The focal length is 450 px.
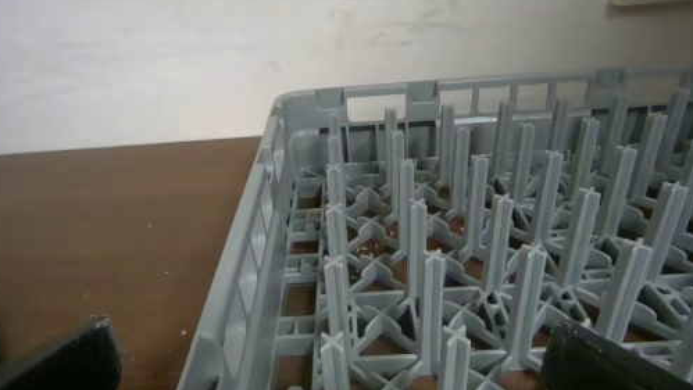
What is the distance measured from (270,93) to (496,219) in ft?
1.30

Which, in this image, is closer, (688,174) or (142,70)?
(688,174)

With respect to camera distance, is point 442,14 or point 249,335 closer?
point 249,335

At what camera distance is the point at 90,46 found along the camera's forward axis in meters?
0.56

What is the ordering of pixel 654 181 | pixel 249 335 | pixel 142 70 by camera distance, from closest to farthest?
pixel 249 335
pixel 654 181
pixel 142 70

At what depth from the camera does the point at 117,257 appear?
0.41m

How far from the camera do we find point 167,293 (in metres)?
0.37

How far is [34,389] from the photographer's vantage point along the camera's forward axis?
0.225 ft

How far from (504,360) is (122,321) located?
0.28 metres

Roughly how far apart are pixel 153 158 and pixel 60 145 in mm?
160

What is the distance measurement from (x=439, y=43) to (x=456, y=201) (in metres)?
0.25

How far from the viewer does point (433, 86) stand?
18.20 inches

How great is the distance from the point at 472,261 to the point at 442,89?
0.630 feet

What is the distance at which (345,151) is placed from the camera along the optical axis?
0.50 m

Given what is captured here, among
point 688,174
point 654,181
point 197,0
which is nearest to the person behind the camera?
point 688,174

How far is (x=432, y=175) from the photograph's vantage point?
46.9 cm

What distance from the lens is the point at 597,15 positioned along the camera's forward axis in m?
0.56

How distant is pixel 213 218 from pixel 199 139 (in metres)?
0.21

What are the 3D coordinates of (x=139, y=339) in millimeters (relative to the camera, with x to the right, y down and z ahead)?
(-152, 106, 329)

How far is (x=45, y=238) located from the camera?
44.9cm

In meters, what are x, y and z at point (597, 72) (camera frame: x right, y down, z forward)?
(0.249, -0.121, 0.448)

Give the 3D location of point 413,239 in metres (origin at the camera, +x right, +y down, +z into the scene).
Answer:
(0.043, 0.028, 0.295)

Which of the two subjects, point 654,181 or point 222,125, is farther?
point 222,125
